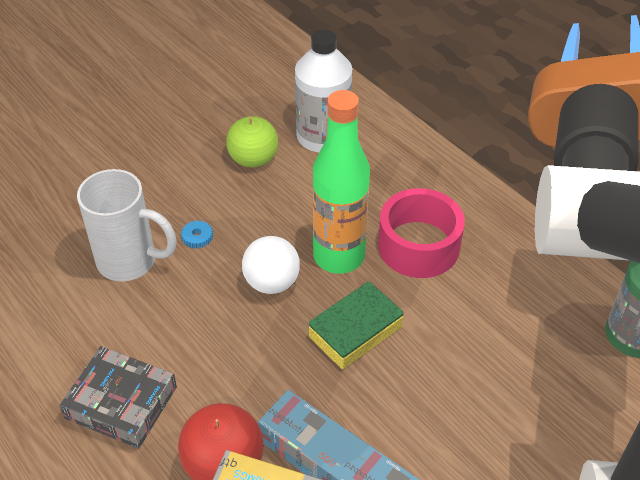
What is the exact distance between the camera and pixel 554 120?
2.678 ft

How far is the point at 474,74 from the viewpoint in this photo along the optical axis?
2.55m

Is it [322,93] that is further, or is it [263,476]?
[322,93]

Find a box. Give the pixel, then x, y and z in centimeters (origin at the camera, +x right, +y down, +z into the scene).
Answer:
[118,396], at (-19.9, 15.5, 92.3)

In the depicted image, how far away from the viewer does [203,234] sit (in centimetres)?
108.7

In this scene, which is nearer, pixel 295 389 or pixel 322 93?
pixel 295 389

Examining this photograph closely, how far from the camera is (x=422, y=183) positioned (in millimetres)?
1154

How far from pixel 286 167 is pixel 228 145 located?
0.08 m

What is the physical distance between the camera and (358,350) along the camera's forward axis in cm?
97.1

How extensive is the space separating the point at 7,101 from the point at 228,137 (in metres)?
0.33

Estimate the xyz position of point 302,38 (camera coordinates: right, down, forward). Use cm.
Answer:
(-2.5, -29.1, 134.5)

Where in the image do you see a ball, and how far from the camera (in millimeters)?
(270, 264), 995 millimeters

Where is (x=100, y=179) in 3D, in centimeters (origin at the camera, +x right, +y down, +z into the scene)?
(-23.9, -6.6, 101.6)

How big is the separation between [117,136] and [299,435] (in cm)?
51.7

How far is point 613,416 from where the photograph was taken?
3.083ft

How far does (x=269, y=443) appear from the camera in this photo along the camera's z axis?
90.7cm

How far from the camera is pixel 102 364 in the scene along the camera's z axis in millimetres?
947

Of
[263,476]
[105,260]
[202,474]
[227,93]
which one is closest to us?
[263,476]

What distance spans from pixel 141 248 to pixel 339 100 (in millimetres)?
288
